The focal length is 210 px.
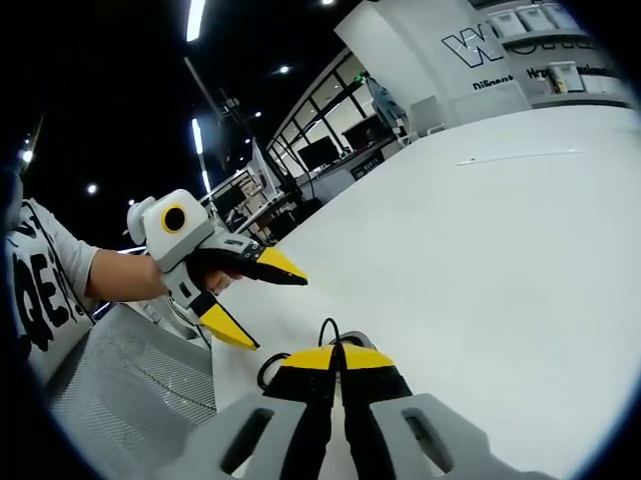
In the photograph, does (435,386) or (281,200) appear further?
(281,200)

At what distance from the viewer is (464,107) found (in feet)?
4.523

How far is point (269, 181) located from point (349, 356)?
794 millimetres

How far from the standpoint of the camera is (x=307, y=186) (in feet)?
8.761

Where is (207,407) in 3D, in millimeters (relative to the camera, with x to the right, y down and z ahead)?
(-155, 205, 174)

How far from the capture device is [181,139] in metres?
2.501

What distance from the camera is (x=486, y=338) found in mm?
101

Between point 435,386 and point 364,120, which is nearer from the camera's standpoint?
point 435,386

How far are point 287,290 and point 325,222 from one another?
262mm

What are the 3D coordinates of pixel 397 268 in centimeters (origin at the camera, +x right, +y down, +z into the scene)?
(7.3, 2.5, 22.5)

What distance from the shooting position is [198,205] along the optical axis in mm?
189

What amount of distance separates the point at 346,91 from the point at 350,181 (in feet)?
6.963

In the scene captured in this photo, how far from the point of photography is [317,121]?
3803 millimetres

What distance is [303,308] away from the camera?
0.263m

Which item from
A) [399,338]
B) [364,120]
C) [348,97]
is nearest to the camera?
[399,338]

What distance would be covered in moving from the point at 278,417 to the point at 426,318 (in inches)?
5.38

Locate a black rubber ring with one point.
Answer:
[329, 327]

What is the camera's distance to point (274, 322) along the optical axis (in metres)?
0.272
